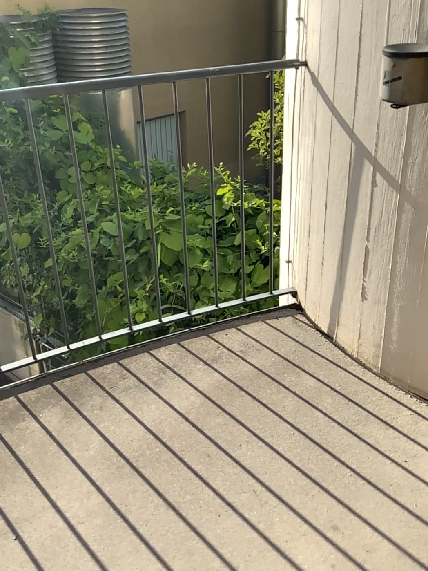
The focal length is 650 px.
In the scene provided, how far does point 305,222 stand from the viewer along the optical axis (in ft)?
8.42

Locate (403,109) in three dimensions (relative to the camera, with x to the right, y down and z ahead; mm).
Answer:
(580, -537, 1967)

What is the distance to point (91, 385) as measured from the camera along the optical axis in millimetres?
2380

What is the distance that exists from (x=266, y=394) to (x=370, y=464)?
45cm

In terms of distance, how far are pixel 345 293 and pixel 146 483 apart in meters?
1.02

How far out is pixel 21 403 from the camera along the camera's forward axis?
228cm

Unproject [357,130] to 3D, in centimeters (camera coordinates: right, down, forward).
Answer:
(48, -52, 217)

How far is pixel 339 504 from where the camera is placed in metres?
1.85

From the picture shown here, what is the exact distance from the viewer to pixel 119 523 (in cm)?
181

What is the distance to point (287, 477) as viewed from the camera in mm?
1957

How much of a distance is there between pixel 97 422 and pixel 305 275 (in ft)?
3.35

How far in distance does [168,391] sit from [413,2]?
1.48m

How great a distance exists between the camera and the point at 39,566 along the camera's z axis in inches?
66.6

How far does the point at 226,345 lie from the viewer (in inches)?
101

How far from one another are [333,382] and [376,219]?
0.60m

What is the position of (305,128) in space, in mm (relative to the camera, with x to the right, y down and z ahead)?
(350, -599, 2460)

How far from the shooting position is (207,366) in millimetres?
2450
